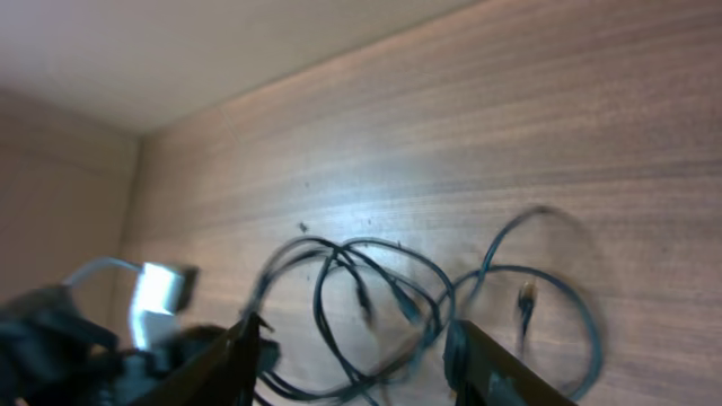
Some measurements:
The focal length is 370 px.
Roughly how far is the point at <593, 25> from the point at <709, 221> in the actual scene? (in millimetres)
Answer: Roughly 206 mm
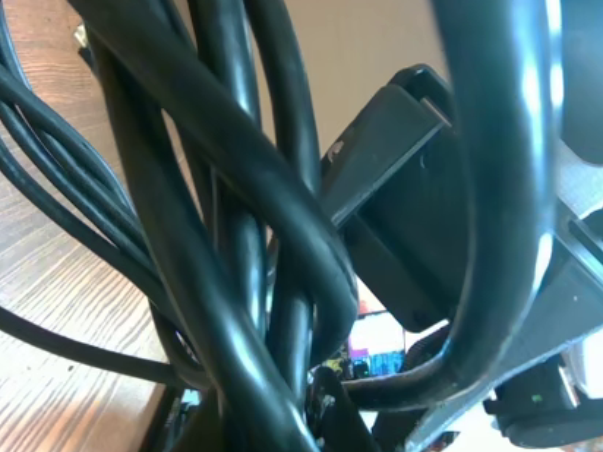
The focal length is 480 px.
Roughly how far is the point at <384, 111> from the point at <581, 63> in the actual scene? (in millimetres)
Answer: Roughly 50 mm
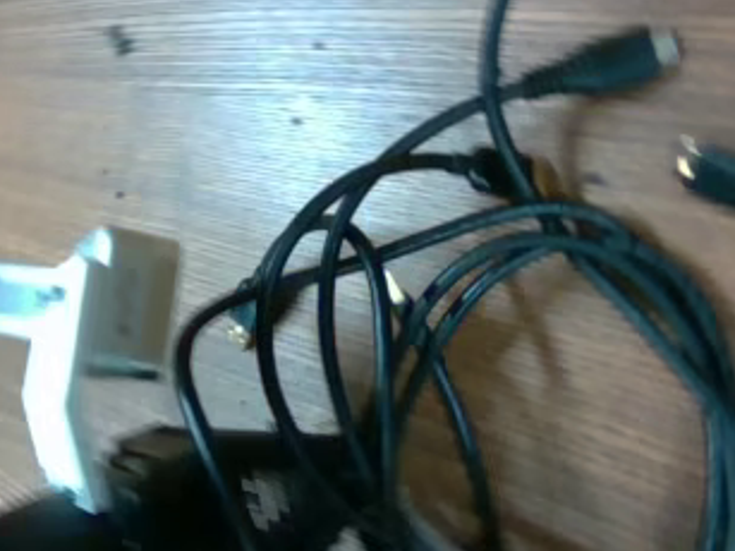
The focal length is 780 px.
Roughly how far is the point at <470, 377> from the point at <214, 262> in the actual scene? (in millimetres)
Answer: Roughly 125 mm
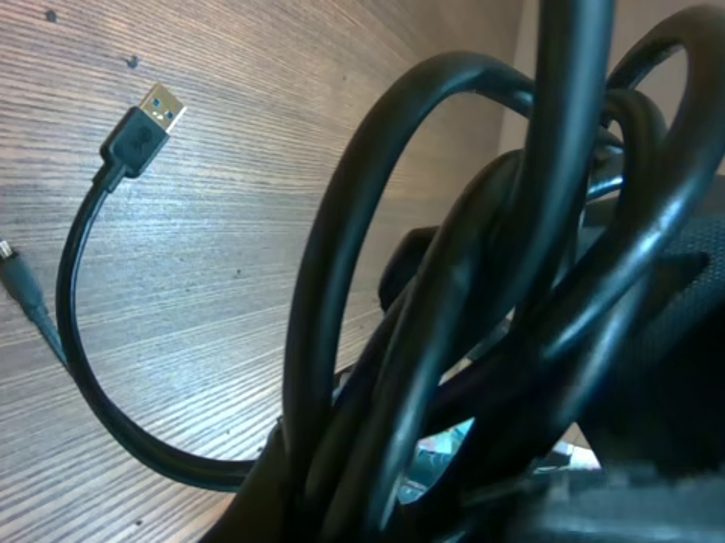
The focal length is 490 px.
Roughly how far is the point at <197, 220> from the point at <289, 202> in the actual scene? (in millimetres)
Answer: Roughly 89 mm
